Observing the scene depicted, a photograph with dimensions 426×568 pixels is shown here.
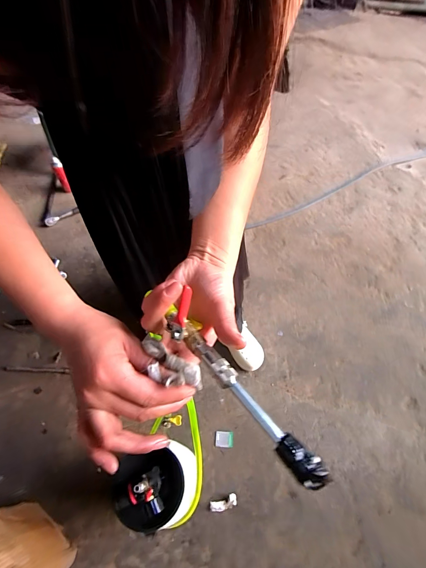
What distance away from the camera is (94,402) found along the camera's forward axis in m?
0.249

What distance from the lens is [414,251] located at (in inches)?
51.74

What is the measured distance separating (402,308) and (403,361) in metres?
0.223

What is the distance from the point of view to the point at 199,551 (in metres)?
0.788

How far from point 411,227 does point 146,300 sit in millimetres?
1531

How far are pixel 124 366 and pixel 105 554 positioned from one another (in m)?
0.891

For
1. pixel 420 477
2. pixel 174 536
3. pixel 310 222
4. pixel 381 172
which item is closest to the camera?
pixel 174 536

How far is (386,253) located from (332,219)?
28.7cm

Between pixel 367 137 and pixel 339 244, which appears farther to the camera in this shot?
pixel 367 137

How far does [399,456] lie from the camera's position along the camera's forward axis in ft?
3.023

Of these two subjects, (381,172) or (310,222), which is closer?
(310,222)

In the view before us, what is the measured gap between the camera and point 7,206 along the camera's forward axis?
31.1 cm

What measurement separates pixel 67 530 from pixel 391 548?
90.5 centimetres

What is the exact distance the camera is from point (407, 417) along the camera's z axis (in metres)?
0.973

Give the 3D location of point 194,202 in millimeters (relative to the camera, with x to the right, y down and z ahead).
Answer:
(-17, -76, 270)

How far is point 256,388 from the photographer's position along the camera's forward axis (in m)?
1.006

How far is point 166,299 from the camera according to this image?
26.2 centimetres

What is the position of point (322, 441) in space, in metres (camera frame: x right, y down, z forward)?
(0.347, 0.501, 0.917)

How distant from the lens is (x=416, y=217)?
1.420 metres

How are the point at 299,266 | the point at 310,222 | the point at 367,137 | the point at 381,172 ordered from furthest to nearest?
the point at 367,137
the point at 381,172
the point at 310,222
the point at 299,266

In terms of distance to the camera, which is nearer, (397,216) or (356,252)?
(356,252)

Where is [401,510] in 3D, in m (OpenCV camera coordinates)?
(0.545, 0.657, 0.833)

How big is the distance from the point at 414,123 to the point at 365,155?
0.677 metres
